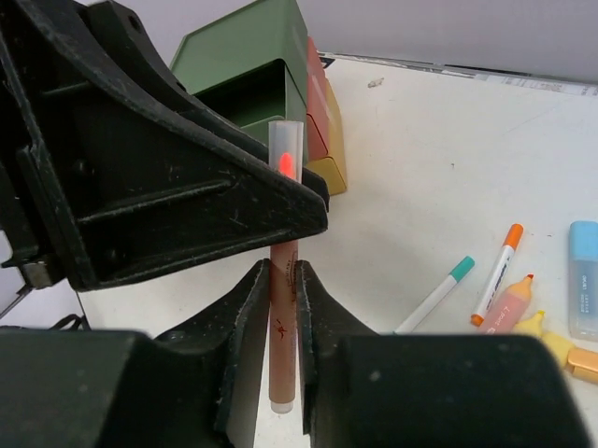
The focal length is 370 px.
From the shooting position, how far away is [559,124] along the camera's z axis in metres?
0.455

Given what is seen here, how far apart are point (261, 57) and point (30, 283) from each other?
1.180 ft

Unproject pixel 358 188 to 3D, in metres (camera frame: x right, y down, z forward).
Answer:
(0.086, -0.060, 0.532)

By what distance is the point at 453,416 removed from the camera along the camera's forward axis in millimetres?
30

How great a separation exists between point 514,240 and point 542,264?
0.035 meters

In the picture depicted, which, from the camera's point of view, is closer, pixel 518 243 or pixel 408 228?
pixel 518 243

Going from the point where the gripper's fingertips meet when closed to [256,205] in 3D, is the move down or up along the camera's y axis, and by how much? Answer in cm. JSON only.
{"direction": "up", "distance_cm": 2.5}

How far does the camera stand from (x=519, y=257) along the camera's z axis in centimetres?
38.0

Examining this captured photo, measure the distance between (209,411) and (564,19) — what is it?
0.613 m

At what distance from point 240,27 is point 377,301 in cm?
39.8

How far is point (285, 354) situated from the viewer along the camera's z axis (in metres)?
0.147

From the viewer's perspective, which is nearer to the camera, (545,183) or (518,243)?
(518,243)

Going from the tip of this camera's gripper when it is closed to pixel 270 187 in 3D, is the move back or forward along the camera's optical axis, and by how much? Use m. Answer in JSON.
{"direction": "back", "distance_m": 0.023}

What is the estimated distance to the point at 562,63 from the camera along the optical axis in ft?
1.658

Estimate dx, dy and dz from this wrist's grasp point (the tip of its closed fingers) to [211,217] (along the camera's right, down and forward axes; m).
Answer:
(-0.025, -0.021, -0.020)

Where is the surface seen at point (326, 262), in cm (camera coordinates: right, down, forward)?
(3.5, 4.3, 47.7)

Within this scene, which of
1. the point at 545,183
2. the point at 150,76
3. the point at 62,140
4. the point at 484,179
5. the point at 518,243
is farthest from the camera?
the point at 484,179

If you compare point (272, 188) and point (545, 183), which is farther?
point (545, 183)

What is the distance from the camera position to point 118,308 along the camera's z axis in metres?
0.594

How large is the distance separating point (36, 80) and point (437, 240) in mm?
407

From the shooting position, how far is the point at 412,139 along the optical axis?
1.787ft

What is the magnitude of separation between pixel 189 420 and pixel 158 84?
122mm

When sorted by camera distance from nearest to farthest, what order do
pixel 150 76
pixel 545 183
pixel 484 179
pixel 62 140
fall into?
pixel 62 140, pixel 150 76, pixel 545 183, pixel 484 179

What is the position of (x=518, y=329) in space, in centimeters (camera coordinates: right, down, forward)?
(20.0, 9.2, 33.1)

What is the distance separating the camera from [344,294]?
0.440 metres

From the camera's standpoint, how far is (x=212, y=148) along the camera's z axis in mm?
122

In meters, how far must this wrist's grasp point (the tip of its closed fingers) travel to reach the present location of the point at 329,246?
0.345
